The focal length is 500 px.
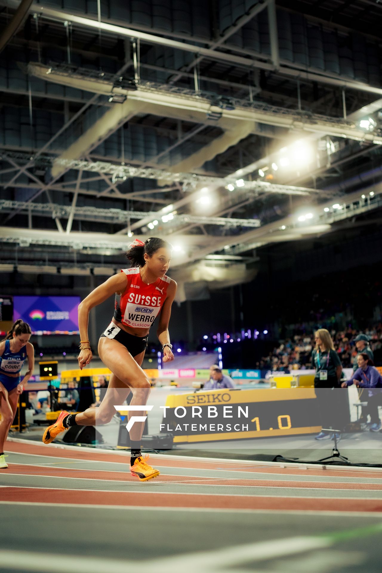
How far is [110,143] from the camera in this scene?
14.5 meters

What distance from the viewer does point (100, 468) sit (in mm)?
5055

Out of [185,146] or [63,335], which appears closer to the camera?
[185,146]

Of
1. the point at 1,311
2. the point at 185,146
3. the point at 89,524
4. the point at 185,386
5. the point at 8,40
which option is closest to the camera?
the point at 89,524

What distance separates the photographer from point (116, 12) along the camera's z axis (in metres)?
8.78

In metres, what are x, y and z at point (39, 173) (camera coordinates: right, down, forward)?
(-4.18, -3.12, 13.94)

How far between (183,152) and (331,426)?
33.2 ft

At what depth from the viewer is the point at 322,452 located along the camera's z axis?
6.39m

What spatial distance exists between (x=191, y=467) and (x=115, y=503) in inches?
112

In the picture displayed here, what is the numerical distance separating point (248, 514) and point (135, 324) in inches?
72.8

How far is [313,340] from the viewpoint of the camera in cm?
2298

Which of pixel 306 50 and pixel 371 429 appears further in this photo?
pixel 306 50

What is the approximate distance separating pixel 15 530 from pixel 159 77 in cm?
1125

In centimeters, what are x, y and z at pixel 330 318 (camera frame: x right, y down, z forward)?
(691, 159, 2494)

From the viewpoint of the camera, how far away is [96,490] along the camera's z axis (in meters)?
3.23

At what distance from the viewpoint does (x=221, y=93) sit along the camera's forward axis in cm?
1388

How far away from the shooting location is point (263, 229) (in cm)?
1933

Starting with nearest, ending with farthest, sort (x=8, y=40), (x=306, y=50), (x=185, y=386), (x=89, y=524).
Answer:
(x=89, y=524) < (x=8, y=40) < (x=306, y=50) < (x=185, y=386)

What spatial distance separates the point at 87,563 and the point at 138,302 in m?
2.32

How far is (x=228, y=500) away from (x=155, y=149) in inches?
526

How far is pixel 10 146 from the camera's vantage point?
43.4 feet

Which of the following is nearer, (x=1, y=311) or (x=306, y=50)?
(x=306, y=50)

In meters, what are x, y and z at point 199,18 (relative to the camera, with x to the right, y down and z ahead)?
(0.15, -4.97, 9.38)
